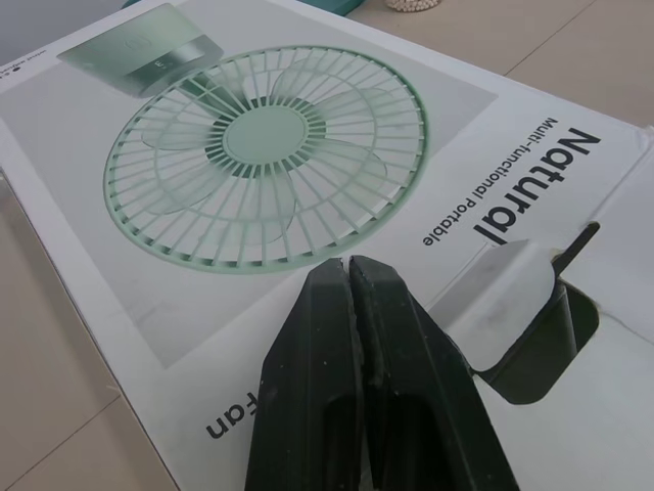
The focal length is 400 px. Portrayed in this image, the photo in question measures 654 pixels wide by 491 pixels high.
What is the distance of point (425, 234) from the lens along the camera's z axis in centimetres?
10.7

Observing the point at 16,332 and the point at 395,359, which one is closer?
the point at 395,359

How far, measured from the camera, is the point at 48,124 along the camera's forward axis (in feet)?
0.499

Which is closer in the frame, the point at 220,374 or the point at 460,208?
the point at 220,374

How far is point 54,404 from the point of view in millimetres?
157

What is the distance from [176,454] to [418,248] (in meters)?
0.074

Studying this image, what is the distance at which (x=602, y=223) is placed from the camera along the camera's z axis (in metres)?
0.103

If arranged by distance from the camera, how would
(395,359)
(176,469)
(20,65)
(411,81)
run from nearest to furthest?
(395,359)
(176,469)
(411,81)
(20,65)

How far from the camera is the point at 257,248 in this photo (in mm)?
109

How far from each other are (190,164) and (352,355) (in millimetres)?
95

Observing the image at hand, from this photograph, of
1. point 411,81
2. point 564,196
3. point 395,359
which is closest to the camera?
point 395,359

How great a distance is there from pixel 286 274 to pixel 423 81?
8.8 cm

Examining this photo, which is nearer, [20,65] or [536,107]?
[536,107]

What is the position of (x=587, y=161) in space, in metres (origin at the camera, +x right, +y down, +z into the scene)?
(0.073, -0.024, 0.112)

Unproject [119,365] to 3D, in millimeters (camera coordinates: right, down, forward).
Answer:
(-51, 28, 96)

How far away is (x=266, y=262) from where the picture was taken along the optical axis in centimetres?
10.6

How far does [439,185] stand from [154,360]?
8.9 centimetres

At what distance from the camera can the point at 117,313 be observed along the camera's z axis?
10.1 centimetres

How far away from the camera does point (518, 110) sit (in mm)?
127

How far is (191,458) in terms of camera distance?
0.084 m

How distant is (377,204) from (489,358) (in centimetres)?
5.0

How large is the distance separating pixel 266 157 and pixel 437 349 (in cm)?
8.7

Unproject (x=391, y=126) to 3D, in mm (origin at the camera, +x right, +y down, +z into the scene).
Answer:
(21, -40, 131)
